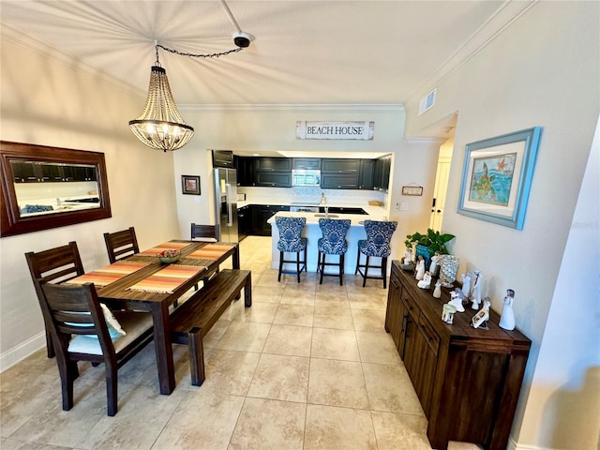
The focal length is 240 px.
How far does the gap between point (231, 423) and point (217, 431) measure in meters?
0.09

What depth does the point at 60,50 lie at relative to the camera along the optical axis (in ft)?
7.57

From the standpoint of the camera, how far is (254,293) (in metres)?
3.42

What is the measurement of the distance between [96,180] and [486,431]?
4142 mm

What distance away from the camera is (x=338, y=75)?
2.65 meters

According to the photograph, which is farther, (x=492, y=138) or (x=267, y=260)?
(x=267, y=260)

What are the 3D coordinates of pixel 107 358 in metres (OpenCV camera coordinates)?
(-1.24, 0.86, 1.57)

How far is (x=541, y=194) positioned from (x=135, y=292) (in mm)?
2568

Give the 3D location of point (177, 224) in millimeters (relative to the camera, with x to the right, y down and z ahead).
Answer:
(-2247, -9, 4477)

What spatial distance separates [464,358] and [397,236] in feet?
9.55

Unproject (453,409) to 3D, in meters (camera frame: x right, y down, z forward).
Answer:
(0.90, 1.09, 1.44)

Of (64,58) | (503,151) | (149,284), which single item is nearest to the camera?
(503,151)

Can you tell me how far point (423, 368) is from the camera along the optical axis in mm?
1703

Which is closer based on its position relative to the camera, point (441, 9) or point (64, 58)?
point (441, 9)

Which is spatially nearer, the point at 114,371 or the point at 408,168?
the point at 114,371

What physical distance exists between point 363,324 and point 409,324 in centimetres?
82

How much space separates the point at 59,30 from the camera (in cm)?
199

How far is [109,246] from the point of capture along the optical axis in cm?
254

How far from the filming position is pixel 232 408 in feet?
5.64

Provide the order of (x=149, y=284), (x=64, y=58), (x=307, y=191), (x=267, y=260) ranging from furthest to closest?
(x=307, y=191)
(x=267, y=260)
(x=64, y=58)
(x=149, y=284)

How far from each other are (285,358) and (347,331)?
30.5 inches

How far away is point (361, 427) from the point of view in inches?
63.7

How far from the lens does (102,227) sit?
2930 millimetres
